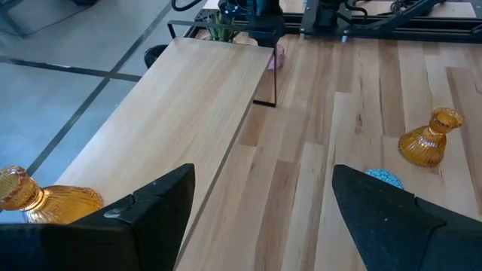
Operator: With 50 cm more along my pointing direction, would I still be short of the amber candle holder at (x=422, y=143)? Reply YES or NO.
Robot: NO
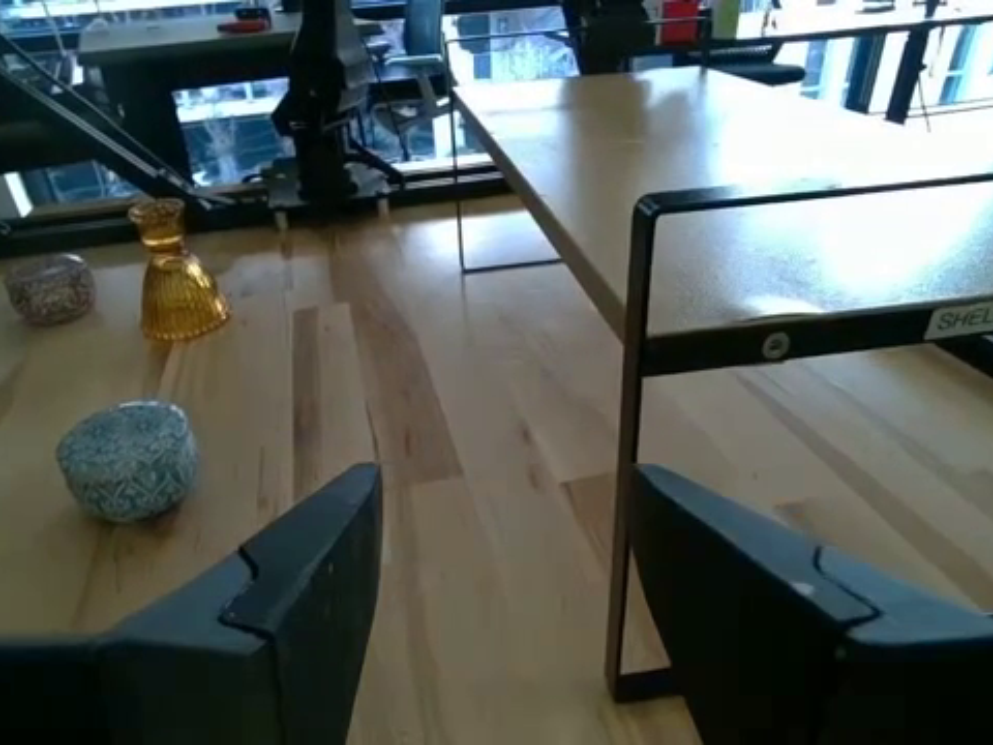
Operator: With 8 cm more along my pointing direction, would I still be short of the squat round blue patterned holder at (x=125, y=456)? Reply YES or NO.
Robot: YES
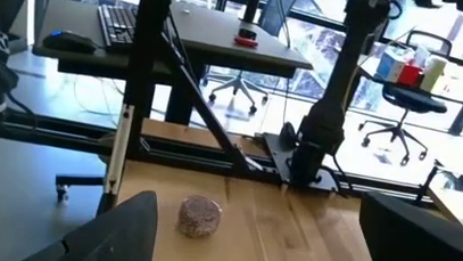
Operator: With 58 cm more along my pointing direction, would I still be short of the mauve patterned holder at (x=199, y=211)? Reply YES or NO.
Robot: NO
